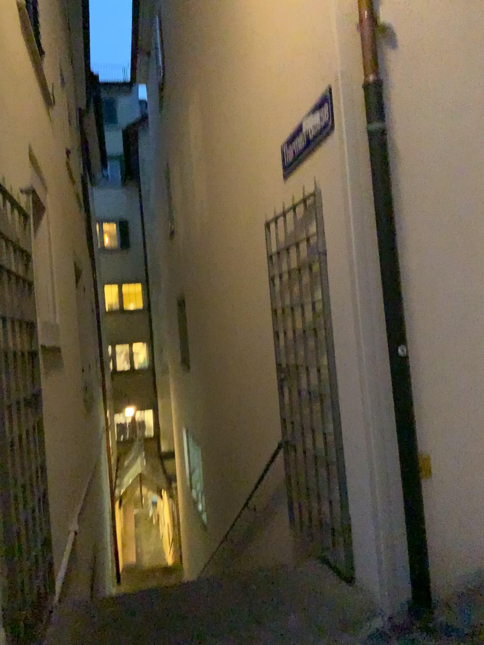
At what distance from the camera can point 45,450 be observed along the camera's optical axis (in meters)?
3.54

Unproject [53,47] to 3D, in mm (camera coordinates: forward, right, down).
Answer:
(4332, -1522, -2168)

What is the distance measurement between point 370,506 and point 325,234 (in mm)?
1415

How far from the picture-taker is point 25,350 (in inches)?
101

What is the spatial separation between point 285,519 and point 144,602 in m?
1.46

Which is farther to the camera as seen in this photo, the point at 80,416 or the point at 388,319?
the point at 80,416

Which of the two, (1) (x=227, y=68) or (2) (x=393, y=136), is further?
(1) (x=227, y=68)

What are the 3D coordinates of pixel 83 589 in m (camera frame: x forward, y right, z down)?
(3.20, -0.94, 1.64)

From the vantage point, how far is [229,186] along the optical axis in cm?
457

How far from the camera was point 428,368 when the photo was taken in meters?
2.79

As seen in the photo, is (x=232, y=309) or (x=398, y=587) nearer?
(x=398, y=587)

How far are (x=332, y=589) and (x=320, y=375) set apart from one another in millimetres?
1134

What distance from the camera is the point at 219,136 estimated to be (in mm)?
4613

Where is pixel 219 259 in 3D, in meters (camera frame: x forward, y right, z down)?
(4.89, -0.20, -0.51)

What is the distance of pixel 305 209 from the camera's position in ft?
10.5

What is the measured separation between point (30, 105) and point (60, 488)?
2.17 metres

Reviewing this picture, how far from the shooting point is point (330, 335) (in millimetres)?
2916

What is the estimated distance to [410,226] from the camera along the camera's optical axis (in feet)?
9.16

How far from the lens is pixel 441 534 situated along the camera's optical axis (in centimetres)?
275

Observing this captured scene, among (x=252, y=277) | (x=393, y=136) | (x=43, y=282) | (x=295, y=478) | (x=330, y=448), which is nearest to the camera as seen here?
(x=393, y=136)

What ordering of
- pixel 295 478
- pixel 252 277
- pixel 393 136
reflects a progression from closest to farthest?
pixel 393 136
pixel 295 478
pixel 252 277

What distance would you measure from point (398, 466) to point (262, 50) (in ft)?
9.74

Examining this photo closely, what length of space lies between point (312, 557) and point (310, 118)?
2556mm
